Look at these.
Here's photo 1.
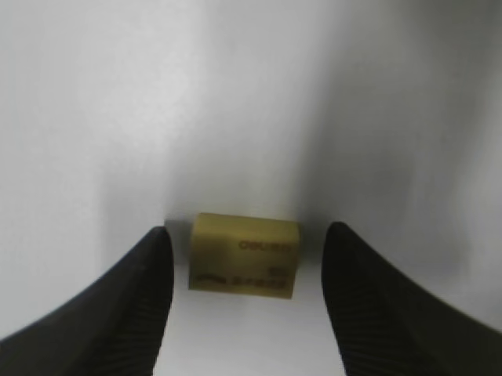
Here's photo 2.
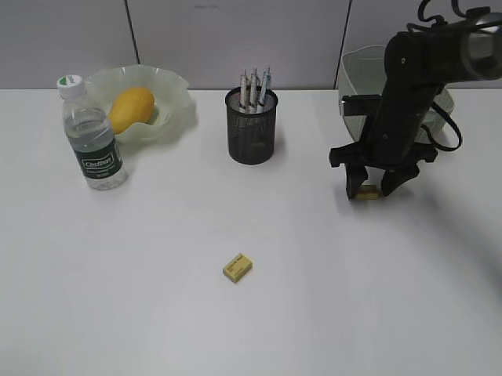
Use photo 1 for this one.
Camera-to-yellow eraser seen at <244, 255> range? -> 109 mm.
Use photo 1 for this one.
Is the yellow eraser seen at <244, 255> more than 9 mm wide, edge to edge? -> Yes.
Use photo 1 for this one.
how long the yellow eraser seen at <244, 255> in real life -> 31 mm.
